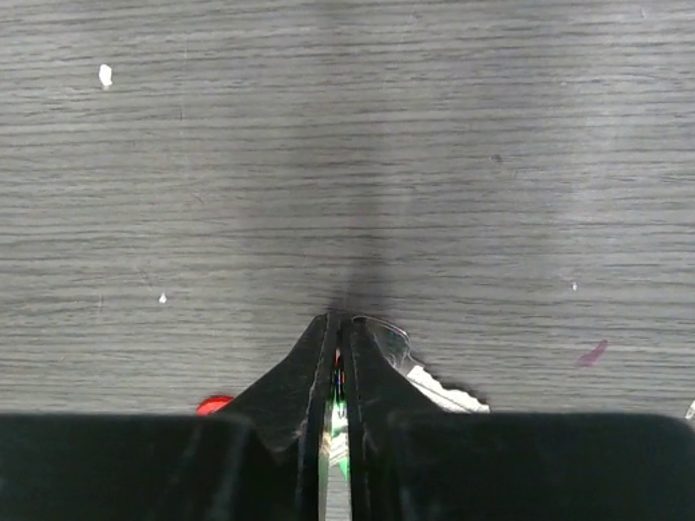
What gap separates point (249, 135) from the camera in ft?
0.44

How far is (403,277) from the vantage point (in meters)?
0.14

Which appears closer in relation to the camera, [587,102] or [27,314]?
[587,102]

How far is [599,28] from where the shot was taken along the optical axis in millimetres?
119

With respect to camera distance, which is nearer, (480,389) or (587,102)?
(587,102)

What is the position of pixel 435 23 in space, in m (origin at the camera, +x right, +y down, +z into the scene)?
(0.020, -0.055, 0.122)

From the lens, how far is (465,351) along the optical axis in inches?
5.91

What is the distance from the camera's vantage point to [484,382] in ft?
0.50

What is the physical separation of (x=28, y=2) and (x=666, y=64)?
0.15 m

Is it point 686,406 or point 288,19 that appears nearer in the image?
point 288,19

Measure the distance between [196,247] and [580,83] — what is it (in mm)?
107

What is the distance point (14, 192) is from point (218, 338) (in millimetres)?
70

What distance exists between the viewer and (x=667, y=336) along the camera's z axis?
143mm

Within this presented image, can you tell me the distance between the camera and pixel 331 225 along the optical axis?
0.14 m

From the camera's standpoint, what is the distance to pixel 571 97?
0.12 meters

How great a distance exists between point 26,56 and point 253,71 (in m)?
0.06

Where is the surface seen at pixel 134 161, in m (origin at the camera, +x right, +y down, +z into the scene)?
(-0.057, -0.026, 0.140)

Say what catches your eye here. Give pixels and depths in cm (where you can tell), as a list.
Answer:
- table (454, 111): 12.8 cm
- green key (340, 421)
- silver blade (439, 385): 15.4 cm
- red key (214, 406)
